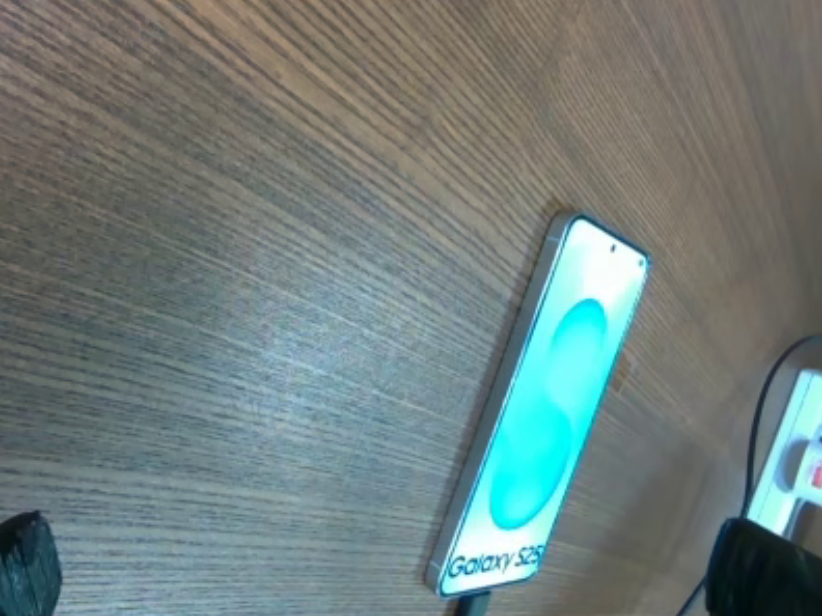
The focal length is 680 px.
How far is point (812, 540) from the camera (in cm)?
88.7
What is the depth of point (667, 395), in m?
0.36
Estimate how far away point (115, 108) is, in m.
0.12
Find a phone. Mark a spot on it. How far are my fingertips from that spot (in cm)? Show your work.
Where the fingertips would meet: at (386, 551), depth ≈ 9.5 cm
Phone: at (592, 268), depth ≈ 24.8 cm
Ahead = object depth - fingertip depth = 24.8 - 9.5 = 15.3 cm
Right of the fingertips ≈ 7.4 cm
Down from the fingertips ≈ -5.0 cm
Straight-line distance = √(ahead² + right² + down²) = √(15.3² + 7.4² + (-5.0)²) = 17.7 cm
